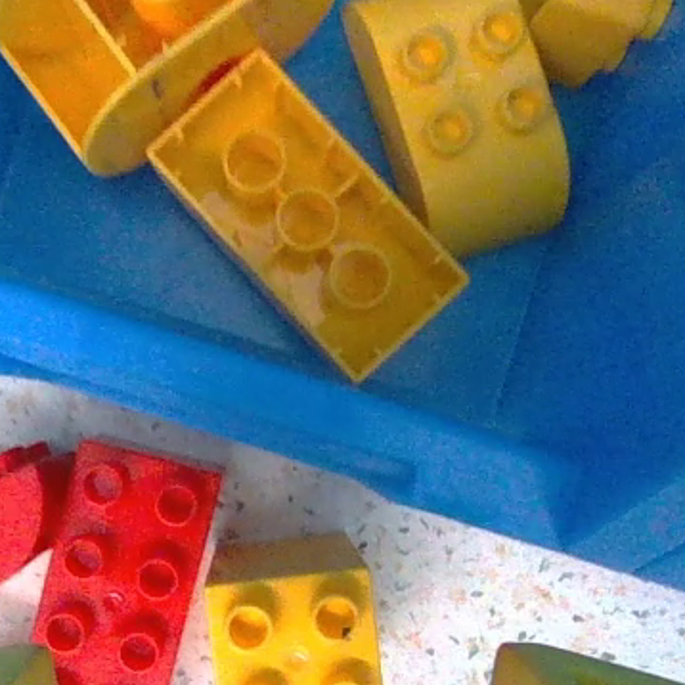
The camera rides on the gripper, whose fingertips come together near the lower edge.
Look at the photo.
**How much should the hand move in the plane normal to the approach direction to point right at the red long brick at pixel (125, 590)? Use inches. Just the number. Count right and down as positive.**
(-1.2, 1.3)

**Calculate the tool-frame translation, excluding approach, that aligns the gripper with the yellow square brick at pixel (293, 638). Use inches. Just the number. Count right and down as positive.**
(0.2, 1.1)

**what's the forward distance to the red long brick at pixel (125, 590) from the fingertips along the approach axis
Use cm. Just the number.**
5.7

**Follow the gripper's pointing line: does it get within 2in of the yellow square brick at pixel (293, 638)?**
Yes

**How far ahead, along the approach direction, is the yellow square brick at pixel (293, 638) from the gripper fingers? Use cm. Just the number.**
3.8

